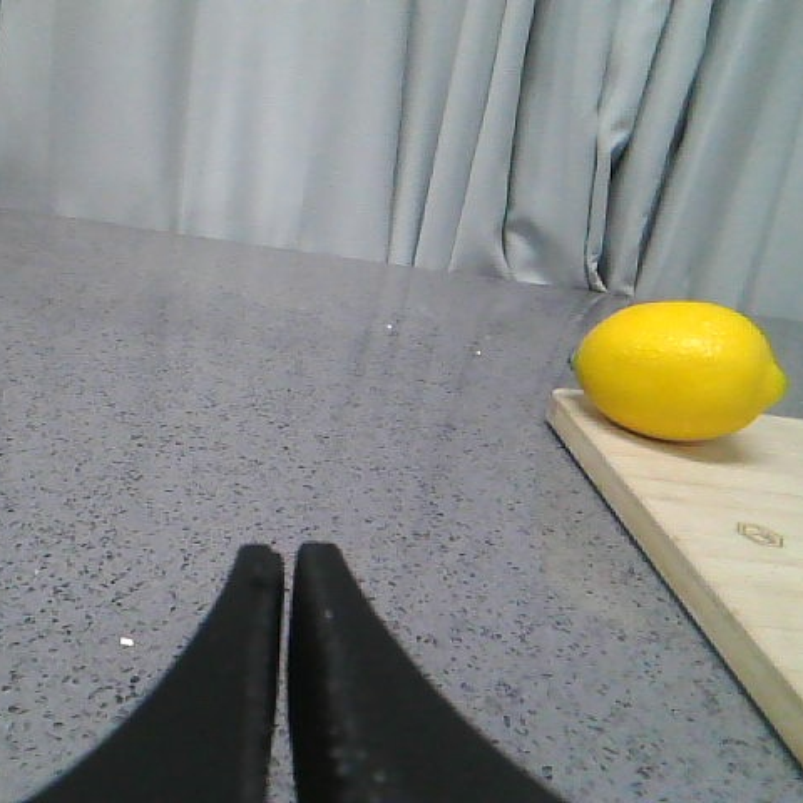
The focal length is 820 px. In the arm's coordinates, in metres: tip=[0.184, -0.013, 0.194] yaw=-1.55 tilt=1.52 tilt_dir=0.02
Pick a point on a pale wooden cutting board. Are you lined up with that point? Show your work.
Pale wooden cutting board: at (708, 536)
Where the gripper would land, going straight down: below the picture
Error right in the picture ≈ 0.172 m
Error up in the picture ≈ 0.168 m
Picture right, in the arm's axes = (cos(yaw), sin(yaw)) = (cos(-1.55), sin(-1.55)) = (0.021, -1.000)
Picture up, in the arm's axes = (-sin(yaw), cos(yaw)) = (1.000, 0.021)
Move = error right × picture right + error up × picture up = 0.172 × (0.021, -1.000) + 0.168 × (1.000, 0.021) = (0.172, -0.168) m
New position = tip + move = (0.184, -0.013) + (0.172, -0.168) = (0.356, -0.181) m
Distance to move = √(0.172² + (-0.168)²) = 0.240 m
Lined up (within 0.02 m)? 0.240 ≥ 0.02, so no
